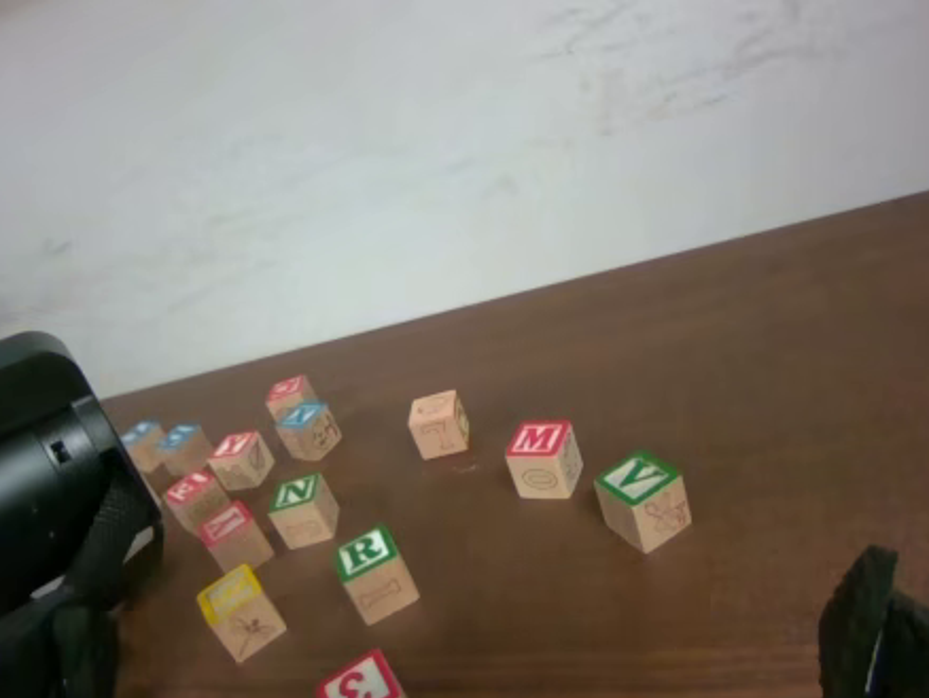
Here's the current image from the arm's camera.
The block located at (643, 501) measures 4.1 centimeters across.
